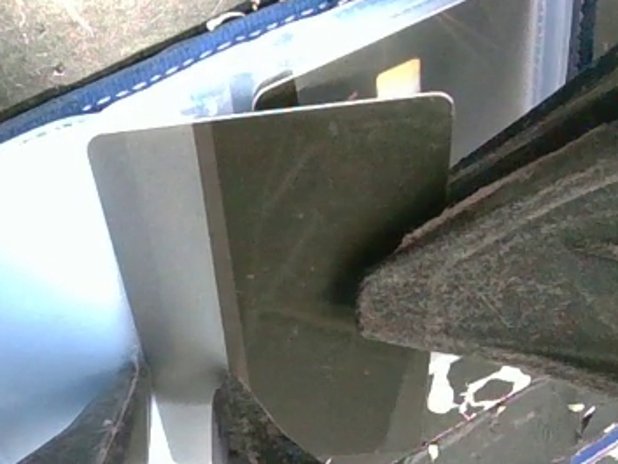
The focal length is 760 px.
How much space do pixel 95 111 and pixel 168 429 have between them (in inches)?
2.71

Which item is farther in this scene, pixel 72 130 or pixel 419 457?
pixel 419 457

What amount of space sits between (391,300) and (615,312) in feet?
0.103

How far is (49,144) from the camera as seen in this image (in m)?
0.109

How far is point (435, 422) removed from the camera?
22.8cm

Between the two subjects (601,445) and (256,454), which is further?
(601,445)

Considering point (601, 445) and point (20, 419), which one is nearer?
point (20, 419)

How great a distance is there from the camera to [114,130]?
0.114 meters

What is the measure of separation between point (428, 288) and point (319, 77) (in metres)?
0.038

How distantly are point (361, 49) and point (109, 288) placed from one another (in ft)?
0.186

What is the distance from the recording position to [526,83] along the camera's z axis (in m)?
0.151

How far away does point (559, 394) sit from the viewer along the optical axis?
0.265m

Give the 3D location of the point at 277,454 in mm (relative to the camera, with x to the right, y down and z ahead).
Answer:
(-4, 29, 96)

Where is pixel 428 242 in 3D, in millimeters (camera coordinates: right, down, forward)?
(17, 2, 119)

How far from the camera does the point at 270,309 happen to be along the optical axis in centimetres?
13.9

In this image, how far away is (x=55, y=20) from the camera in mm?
105

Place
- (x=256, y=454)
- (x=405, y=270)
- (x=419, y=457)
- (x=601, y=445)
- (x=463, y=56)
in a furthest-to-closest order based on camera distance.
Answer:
(x=601, y=445)
(x=419, y=457)
(x=463, y=56)
(x=405, y=270)
(x=256, y=454)

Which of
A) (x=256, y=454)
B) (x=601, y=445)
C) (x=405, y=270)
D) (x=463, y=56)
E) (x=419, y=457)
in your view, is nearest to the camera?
(x=256, y=454)

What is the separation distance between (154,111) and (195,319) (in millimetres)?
39

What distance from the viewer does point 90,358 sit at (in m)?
0.128

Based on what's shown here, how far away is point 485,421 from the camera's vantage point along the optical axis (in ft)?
0.809

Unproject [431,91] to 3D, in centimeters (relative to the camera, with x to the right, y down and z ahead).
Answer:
(2.1, -2.4, 14.1)

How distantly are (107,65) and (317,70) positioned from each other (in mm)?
33
